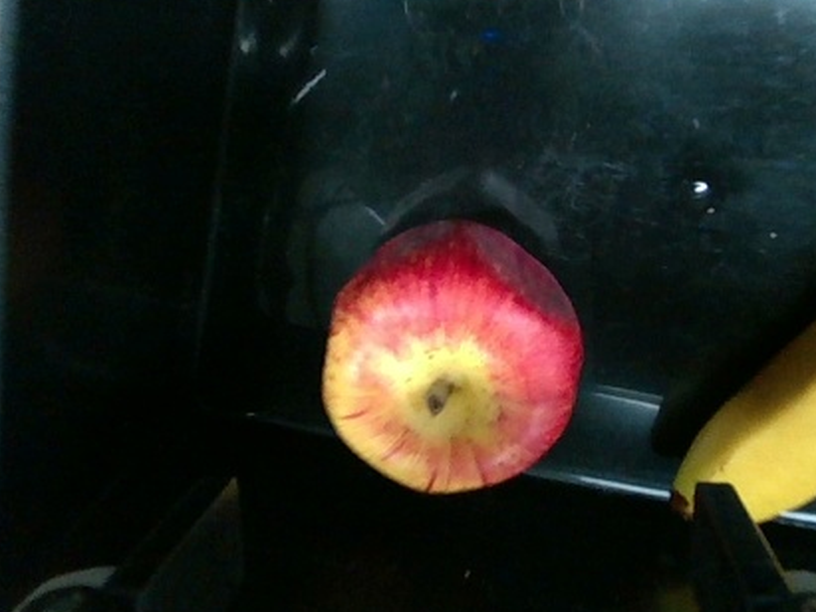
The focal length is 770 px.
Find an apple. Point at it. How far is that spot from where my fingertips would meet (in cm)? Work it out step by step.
Where the fingertips would meet: at (466, 524), depth: about 16.4 cm
Apple: at (453, 364), depth: about 18.8 cm
Ahead = object depth - fingertip depth = 18.8 - 16.4 = 2.4 cm
Right of the fingertips: about -0.5 cm
Down from the fingertips: about -3.0 cm
Distance = sqrt(ahead^2 + right^2 + down^2) = sqrt(2.4^2 + (-0.5)^2 + (-3.0)^2) = 3.9 cm
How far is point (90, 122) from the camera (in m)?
0.17
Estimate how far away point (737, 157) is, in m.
0.24
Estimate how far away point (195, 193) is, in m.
0.23
